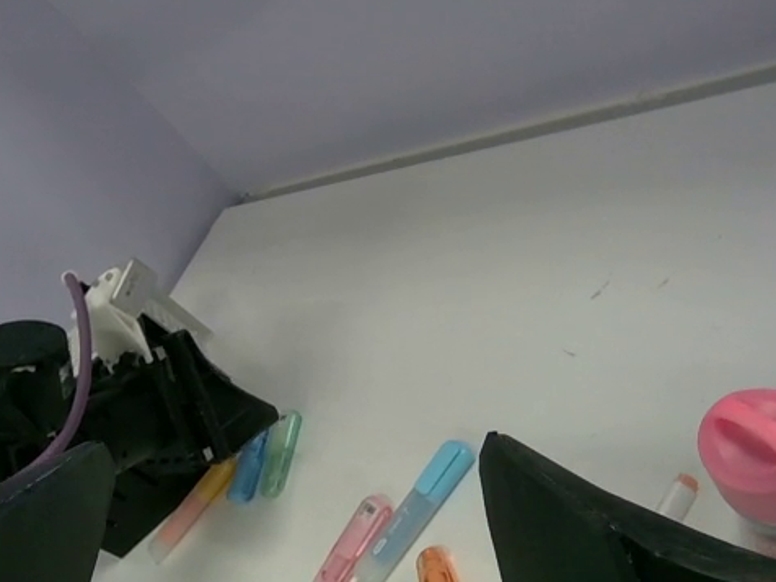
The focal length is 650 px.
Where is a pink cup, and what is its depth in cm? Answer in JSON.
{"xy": [770, 444], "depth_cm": 21.6}
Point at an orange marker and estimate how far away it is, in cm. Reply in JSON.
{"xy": [194, 509], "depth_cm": 59.7}
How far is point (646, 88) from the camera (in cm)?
55.0
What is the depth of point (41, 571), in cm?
11.2
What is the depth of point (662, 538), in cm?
8.4
